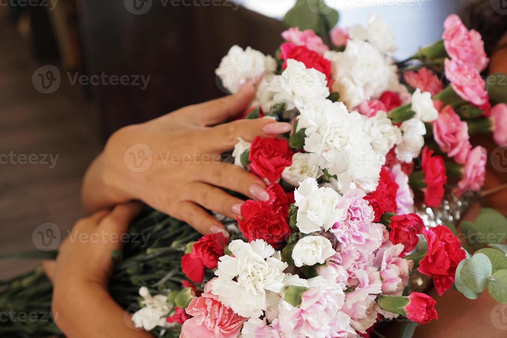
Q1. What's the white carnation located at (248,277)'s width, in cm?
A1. 5.5

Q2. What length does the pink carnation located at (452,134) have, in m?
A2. 0.056

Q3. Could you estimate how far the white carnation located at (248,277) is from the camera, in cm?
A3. 45.4

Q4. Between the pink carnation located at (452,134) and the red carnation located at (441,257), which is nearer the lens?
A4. red carnation

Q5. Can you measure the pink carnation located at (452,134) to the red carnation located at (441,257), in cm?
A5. 16.9

